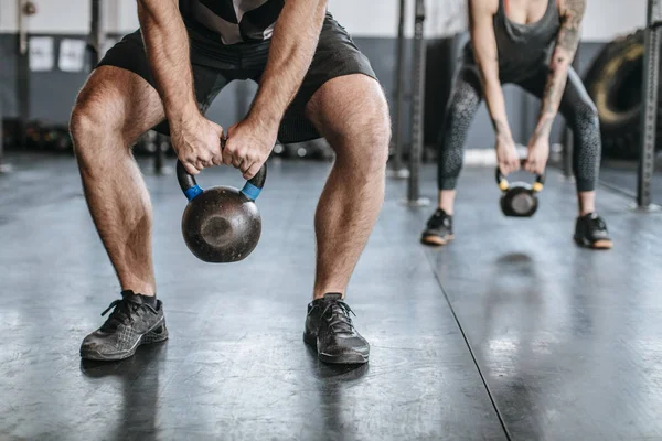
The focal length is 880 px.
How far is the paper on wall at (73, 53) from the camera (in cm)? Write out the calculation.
Opposite edges: (71, 38), (71, 72)
Real size ≈ 28.8 cm
Size in pixels = 72 - 38 = 34 px
Distance = focal length · real size / size in pixels = 880 · 28.8 / 34 = 745.4 cm
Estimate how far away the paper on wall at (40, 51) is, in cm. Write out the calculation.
Opposite edges: (41, 36), (41, 71)
Real size ≈ 30.1 cm
Size in pixels = 71 - 36 = 35 px
Distance = focal length · real size / size in pixels = 880 · 30.1 / 35 = 756.8 cm
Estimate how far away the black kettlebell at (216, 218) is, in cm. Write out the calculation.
Opposite edges: (177, 162), (244, 258)
Real size ≈ 19.8 cm
Size in pixels = √((244 - 177)² + (258 - 162)²) = 117 px
Distance = focal length · real size / size in pixels = 880 · 19.8 / 117 = 148.9 cm
